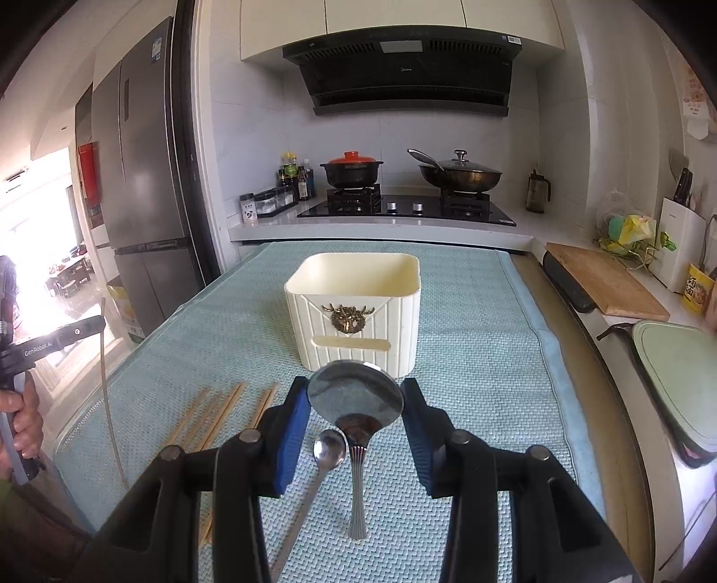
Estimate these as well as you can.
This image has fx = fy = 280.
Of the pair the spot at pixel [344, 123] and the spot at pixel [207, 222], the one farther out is the spot at pixel [344, 123].
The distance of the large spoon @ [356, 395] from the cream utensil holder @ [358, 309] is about 19.7 centimeters.
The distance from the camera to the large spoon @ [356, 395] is 10.7 centimeters.
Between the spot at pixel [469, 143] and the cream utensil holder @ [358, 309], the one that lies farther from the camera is the spot at pixel [469, 143].
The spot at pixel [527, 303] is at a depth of 48.2 centimeters.
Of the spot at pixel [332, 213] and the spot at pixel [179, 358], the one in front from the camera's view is the spot at pixel [179, 358].
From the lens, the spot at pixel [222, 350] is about 42.7 centimeters away.
